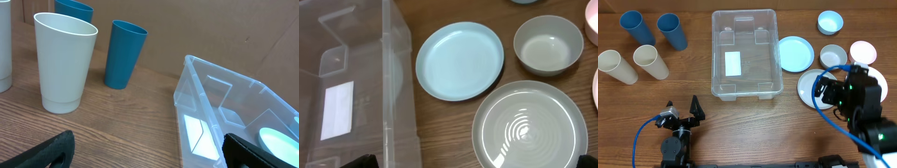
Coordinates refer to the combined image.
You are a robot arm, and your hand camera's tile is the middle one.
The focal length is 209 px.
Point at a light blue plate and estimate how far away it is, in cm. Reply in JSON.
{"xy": [459, 59], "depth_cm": 44.9}
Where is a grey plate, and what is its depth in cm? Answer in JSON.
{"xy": [529, 136], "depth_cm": 35.7}
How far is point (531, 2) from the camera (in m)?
0.470
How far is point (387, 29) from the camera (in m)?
0.343
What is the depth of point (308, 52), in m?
0.490
